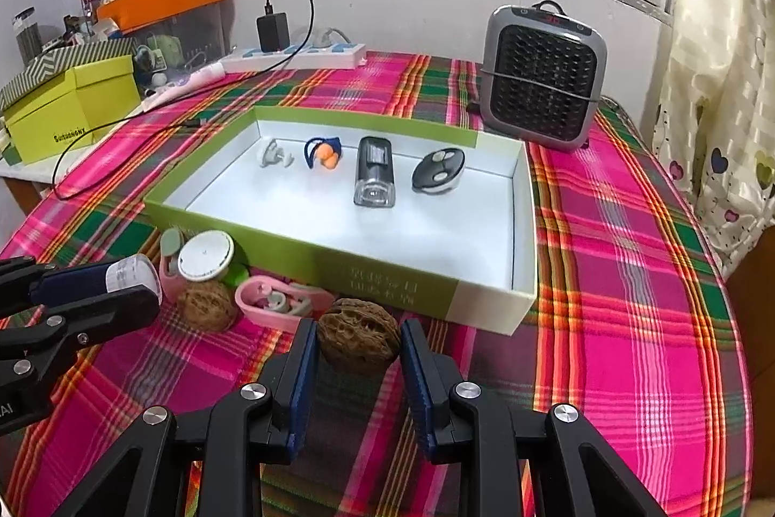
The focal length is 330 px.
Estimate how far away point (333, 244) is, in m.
0.205
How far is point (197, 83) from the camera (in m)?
0.439
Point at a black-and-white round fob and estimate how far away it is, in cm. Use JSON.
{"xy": [440, 169], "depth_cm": 22.3}
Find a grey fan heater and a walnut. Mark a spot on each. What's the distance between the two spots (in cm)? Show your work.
Grey fan heater: pixel (544, 62), depth ≈ 22.3 cm
Walnut: pixel (356, 334), depth ≈ 10.5 cm
Offset in the image plane ≈ 25.2 cm
Depth offset = 22.3 - 10.5 = 11.8 cm
Distance = sqrt(offset in the image plane^2 + depth offset^2) = sqrt(25.2^2 + 11.8^2) = 27.8 cm
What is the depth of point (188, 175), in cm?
22.8
